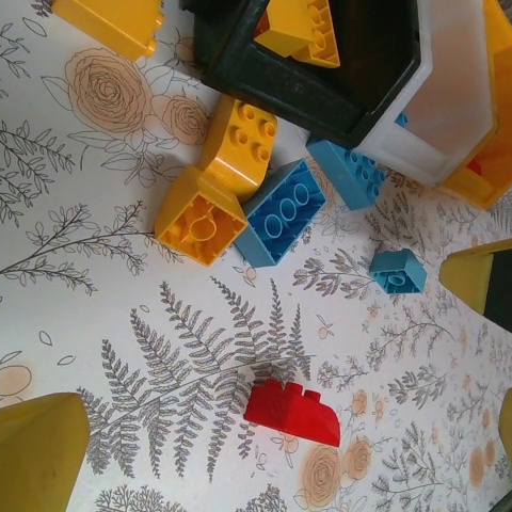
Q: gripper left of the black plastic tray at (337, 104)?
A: Yep.
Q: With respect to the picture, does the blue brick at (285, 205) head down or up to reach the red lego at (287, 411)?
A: Down.
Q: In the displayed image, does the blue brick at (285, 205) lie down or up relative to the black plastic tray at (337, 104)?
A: Down.
